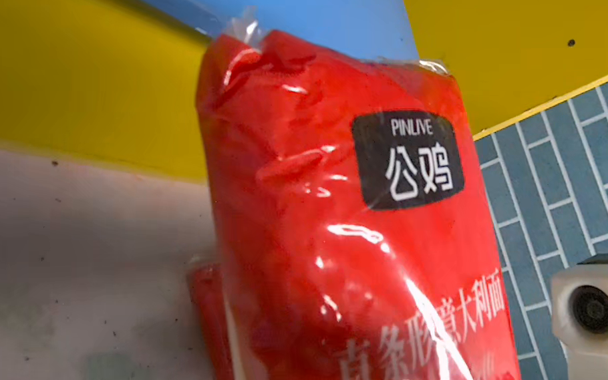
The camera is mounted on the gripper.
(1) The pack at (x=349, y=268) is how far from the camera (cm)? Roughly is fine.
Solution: 9 cm.
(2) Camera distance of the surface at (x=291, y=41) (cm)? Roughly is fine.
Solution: 10 cm.
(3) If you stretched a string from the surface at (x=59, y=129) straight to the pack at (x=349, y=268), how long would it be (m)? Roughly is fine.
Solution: 0.24 m.
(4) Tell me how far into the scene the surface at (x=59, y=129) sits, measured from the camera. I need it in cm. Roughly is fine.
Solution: 29 cm.
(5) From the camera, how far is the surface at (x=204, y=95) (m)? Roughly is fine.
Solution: 0.10 m.
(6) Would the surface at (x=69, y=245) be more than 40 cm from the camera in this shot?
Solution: No.
